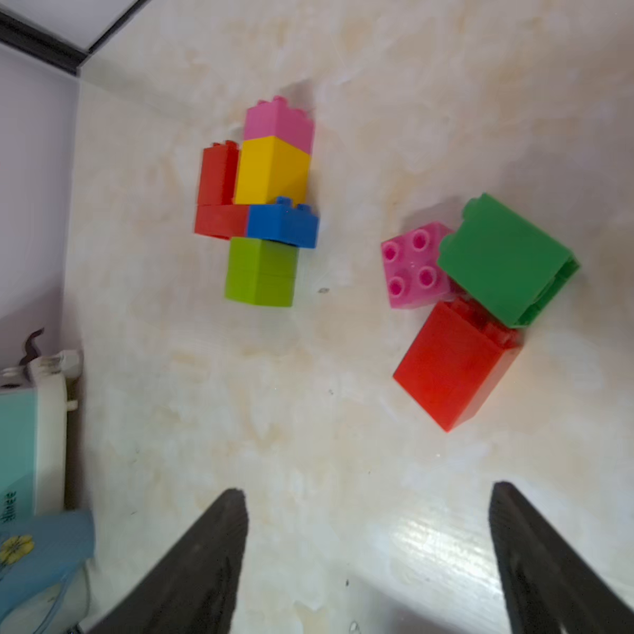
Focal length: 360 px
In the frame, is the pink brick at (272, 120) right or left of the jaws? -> left
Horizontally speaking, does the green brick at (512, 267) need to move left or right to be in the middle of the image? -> left
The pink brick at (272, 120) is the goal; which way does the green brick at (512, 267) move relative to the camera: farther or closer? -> farther
